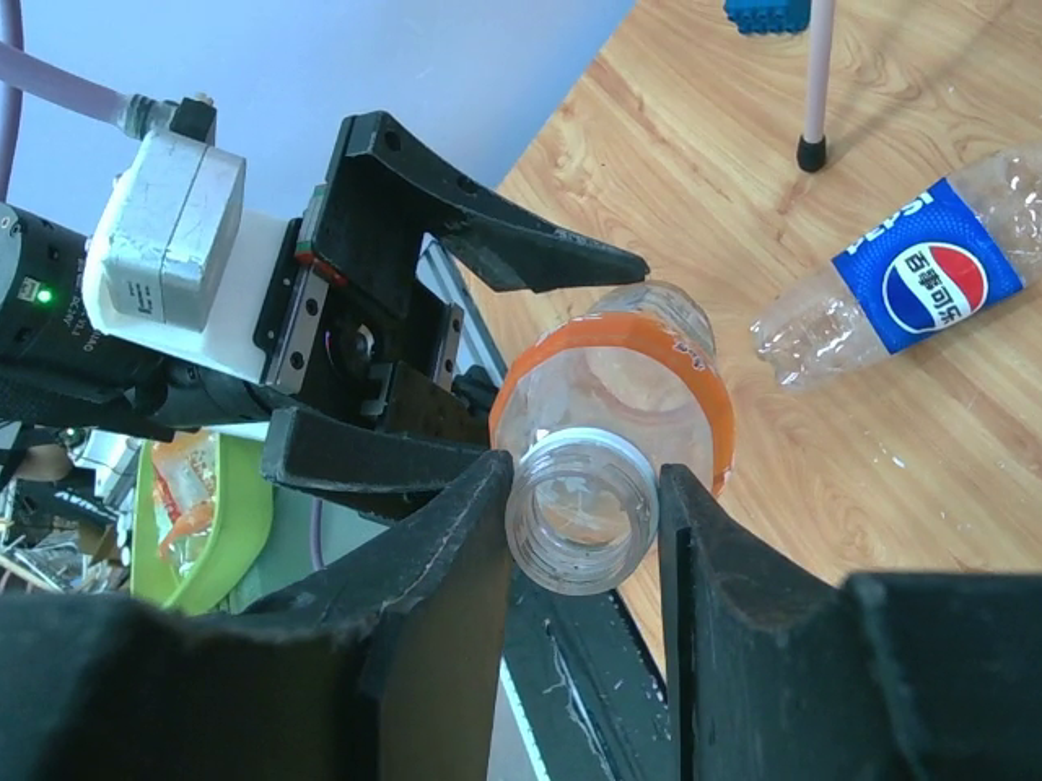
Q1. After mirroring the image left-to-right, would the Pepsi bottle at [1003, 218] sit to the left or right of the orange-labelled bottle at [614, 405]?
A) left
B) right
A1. A

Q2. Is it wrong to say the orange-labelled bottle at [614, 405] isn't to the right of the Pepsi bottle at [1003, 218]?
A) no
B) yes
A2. A

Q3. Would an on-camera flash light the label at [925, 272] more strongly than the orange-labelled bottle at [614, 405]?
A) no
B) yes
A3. A

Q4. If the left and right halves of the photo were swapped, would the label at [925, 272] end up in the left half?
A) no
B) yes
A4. B

